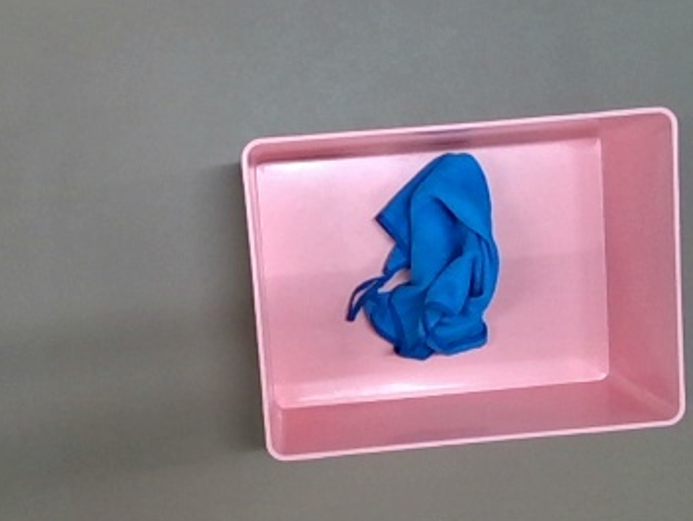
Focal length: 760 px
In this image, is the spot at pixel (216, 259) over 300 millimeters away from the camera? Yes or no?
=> yes
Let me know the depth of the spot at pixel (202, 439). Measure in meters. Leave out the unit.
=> 0.658
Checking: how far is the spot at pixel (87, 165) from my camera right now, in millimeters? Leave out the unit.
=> 621
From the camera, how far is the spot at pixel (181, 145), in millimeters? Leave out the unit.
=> 629
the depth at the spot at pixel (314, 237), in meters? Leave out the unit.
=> 0.652
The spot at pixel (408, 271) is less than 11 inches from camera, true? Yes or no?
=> no
